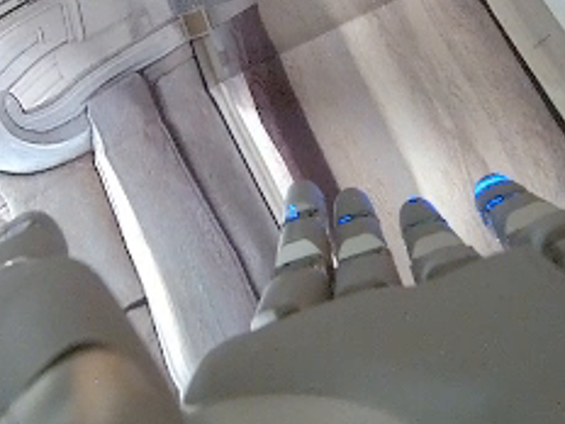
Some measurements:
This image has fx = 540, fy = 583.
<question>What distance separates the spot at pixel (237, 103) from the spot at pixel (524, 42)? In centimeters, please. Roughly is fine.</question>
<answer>23 cm.</answer>
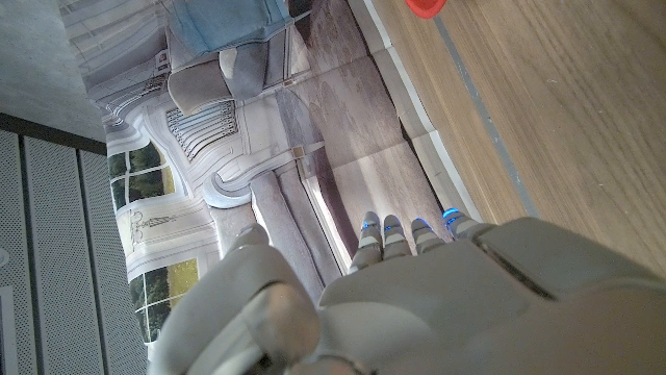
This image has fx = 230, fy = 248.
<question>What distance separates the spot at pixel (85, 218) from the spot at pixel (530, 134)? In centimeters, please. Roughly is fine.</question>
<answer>170 cm.</answer>
